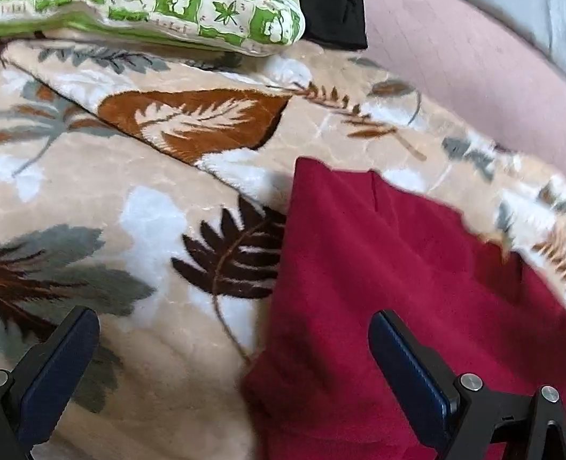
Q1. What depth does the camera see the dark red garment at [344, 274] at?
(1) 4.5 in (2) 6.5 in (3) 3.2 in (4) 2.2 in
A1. (2)

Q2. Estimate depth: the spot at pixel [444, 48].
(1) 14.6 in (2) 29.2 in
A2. (1)

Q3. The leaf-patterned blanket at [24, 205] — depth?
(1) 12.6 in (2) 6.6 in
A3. (2)

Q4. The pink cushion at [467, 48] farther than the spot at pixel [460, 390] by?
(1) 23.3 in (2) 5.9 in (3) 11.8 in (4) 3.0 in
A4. (3)

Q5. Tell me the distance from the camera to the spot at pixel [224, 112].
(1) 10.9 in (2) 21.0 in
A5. (1)

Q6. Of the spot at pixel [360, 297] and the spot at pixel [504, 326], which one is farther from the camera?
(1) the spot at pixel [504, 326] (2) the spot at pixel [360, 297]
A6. (1)

